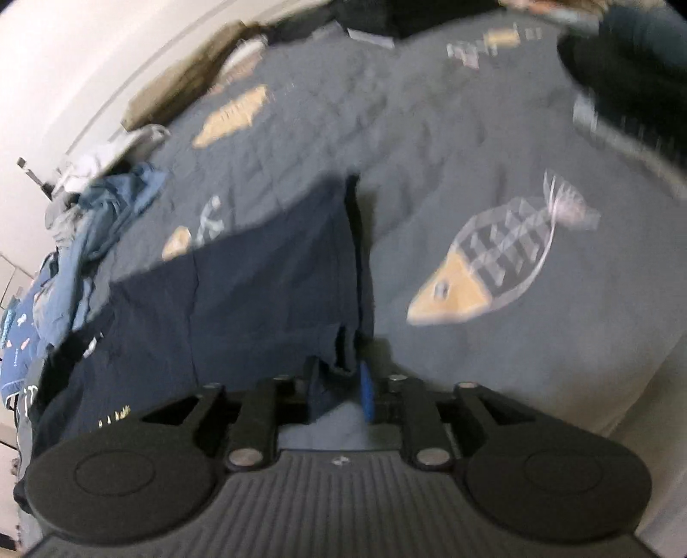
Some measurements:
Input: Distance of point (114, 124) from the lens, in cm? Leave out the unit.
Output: 114.9
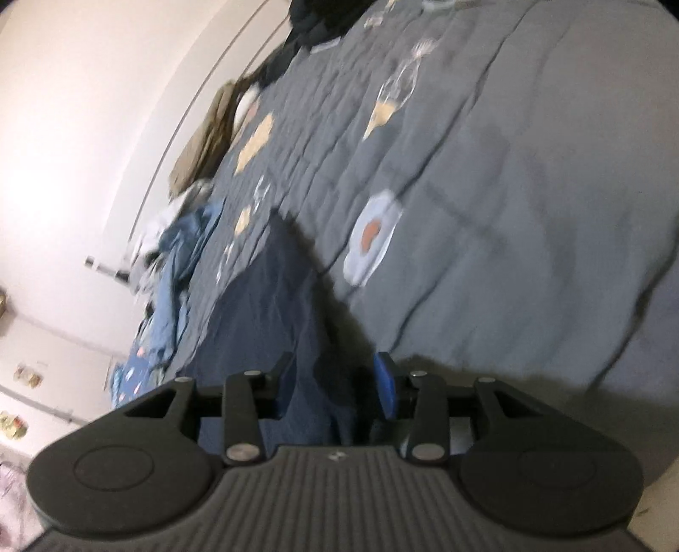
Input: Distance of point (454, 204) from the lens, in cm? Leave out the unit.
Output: 16.1
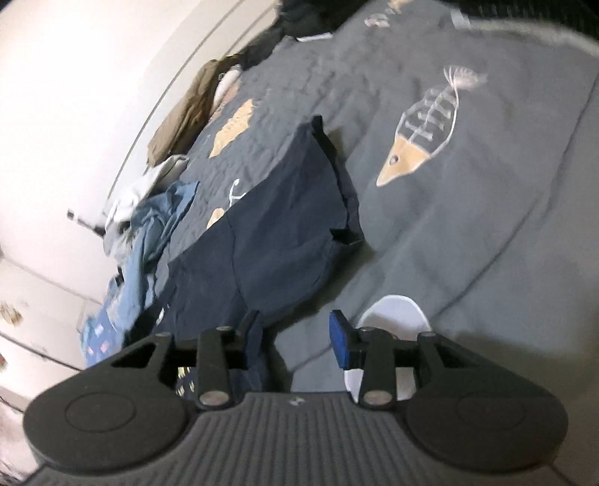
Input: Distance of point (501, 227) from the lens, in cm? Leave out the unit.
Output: 11.5
